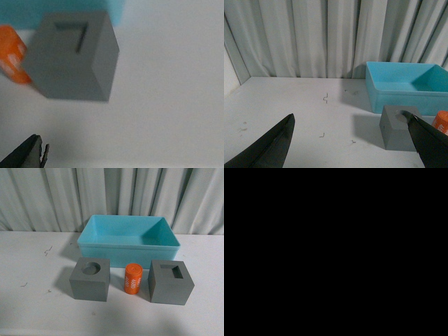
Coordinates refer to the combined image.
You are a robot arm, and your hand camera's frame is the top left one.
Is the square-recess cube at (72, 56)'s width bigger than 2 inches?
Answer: yes
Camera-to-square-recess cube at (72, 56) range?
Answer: 12.6 inches
